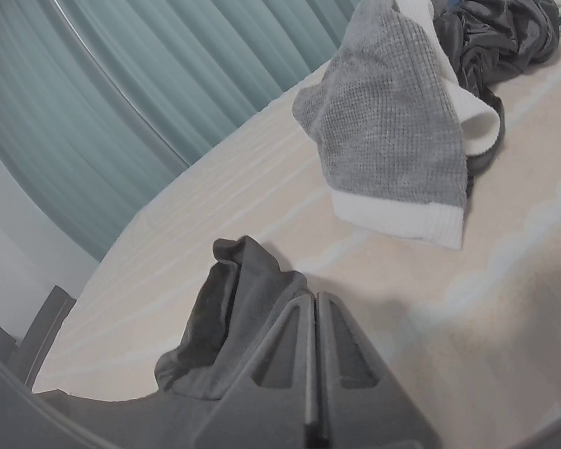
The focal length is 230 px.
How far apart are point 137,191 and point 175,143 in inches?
21.35

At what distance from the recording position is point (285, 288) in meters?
0.156

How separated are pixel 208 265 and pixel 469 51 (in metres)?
0.346

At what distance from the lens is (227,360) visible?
0.146 m

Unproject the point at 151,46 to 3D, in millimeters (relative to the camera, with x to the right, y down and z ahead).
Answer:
(-783, -969, 1021)

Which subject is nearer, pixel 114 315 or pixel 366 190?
pixel 366 190

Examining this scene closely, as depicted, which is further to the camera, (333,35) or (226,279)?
(333,35)

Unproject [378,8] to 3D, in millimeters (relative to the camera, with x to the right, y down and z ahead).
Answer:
(64, -145, 107)

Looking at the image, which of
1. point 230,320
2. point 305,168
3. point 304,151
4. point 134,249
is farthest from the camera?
point 134,249

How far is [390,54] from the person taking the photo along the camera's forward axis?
0.103 m

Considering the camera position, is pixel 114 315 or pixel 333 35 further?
pixel 333 35

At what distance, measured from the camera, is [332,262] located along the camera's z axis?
16.7 cm

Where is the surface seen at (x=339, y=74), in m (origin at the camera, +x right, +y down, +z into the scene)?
(0.045, -0.115, 0.152)

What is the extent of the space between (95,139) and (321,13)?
5.649 ft

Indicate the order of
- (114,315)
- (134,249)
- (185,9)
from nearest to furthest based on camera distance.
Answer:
(114,315), (134,249), (185,9)

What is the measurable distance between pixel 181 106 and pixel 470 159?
1.513 metres

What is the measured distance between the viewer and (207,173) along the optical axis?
70.0 cm

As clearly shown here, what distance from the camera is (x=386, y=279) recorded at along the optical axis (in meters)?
0.131

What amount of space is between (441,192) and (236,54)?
4.497ft

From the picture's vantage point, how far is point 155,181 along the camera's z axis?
5.240 ft

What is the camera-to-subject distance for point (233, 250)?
21.1 cm

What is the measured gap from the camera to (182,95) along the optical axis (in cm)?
121.7

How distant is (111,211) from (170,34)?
1469 millimetres
